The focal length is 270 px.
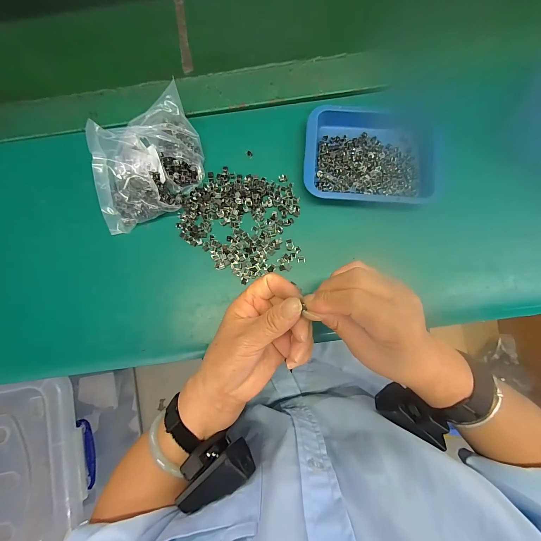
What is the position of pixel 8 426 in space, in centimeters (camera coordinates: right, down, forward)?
(-62.7, 37.4, 64.1)

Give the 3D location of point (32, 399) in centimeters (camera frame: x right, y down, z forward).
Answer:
(-57.0, 30.9, 64.2)

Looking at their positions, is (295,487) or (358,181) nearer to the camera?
(295,487)

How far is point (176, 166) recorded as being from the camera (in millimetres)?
319

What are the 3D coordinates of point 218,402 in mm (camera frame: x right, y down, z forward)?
(-45, 115, 233)

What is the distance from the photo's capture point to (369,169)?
0.324 metres

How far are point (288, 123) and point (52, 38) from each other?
2.317 ft

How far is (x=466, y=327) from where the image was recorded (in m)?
1.027

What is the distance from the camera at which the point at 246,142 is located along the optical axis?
0.344m

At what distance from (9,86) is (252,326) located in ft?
2.507

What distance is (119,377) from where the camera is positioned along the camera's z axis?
0.983 m

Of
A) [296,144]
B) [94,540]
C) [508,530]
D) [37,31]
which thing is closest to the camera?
[508,530]

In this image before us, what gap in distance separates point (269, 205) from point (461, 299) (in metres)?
0.249

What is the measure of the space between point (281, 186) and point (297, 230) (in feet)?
0.193

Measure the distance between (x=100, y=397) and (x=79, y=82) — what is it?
912 mm

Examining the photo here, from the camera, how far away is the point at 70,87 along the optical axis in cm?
69.4

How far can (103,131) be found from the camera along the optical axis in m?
0.261

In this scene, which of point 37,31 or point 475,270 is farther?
point 37,31

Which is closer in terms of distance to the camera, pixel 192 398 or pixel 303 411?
pixel 192 398

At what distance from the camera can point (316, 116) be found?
1.054ft

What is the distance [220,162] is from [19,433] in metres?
0.817

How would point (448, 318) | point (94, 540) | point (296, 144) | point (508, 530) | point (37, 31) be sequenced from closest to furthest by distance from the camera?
point (508, 530), point (94, 540), point (448, 318), point (296, 144), point (37, 31)

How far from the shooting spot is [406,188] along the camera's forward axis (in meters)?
0.321
